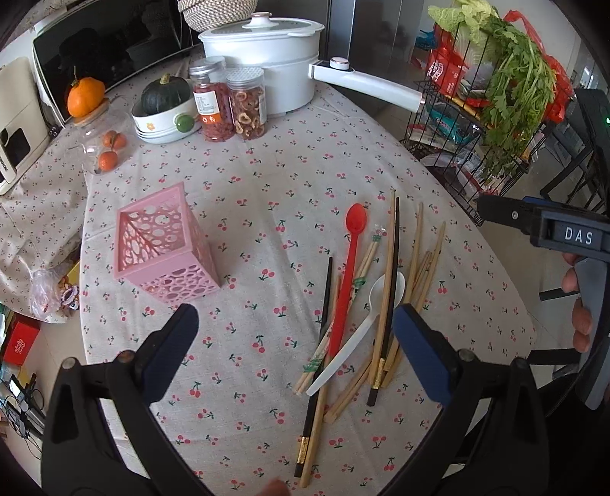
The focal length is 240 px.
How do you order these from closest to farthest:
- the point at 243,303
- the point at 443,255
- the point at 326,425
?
the point at 326,425 → the point at 243,303 → the point at 443,255

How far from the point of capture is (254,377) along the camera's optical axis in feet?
0.658

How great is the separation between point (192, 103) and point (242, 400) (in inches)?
16.99

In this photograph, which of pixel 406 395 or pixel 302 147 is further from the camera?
pixel 302 147

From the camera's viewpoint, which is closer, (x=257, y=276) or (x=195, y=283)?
(x=195, y=283)

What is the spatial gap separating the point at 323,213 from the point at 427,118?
40.6cm

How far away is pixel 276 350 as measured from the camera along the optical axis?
0.216 metres

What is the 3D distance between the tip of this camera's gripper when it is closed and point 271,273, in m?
0.131

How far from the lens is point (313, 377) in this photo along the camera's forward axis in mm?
196

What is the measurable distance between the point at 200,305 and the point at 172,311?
36 mm

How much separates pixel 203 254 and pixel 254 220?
95mm

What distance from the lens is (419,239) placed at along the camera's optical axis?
0.918 ft

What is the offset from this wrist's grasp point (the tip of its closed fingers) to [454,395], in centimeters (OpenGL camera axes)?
(4.9, -1.3, 8.3)

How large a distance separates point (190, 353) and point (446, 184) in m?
0.603

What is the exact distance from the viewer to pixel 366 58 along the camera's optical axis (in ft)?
1.773

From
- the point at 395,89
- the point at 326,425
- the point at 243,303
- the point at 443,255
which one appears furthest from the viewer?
the point at 395,89

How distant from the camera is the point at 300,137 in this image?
382 mm

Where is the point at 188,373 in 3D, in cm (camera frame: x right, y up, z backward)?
(-11.1, -13.9, -19.8)

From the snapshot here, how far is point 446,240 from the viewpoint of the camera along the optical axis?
28.1 centimetres

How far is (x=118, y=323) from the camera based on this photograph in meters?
0.216

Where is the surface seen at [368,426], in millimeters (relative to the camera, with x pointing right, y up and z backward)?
(73, -185, -170)

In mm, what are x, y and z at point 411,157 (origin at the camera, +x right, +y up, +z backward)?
(211, 149, -366)

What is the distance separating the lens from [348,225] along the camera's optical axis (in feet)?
0.942

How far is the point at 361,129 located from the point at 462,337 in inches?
15.21

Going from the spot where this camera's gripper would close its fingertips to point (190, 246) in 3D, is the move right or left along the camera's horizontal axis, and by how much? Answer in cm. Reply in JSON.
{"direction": "left", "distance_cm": 7.6}

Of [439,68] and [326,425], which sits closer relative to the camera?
[326,425]

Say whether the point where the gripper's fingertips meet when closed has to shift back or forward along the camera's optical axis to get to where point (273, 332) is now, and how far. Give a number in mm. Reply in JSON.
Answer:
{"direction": "forward", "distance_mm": 95}
